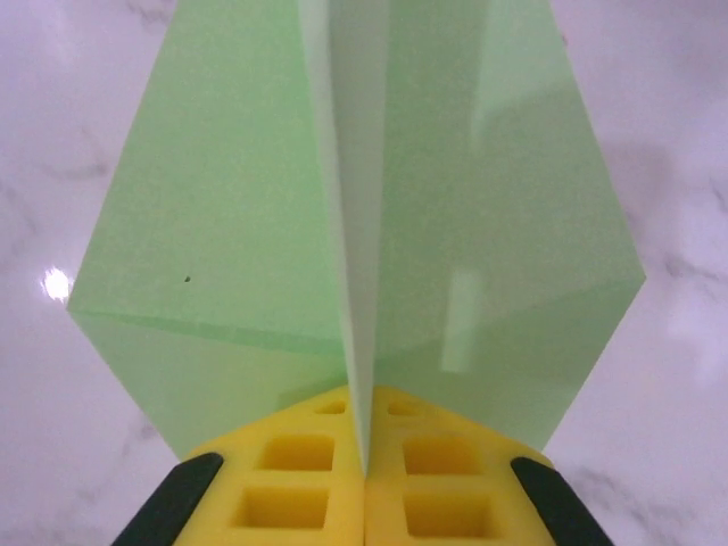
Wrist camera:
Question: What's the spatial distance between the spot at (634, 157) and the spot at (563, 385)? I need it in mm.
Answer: 91 millimeters.

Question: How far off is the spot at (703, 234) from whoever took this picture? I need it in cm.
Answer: 14.7 centimeters.

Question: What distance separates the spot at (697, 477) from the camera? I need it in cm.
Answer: 15.1 centimeters.

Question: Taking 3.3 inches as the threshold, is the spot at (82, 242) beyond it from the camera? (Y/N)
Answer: Y.

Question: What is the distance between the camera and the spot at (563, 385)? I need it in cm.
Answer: 9.3 centimeters.

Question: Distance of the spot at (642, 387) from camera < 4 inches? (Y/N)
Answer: N.

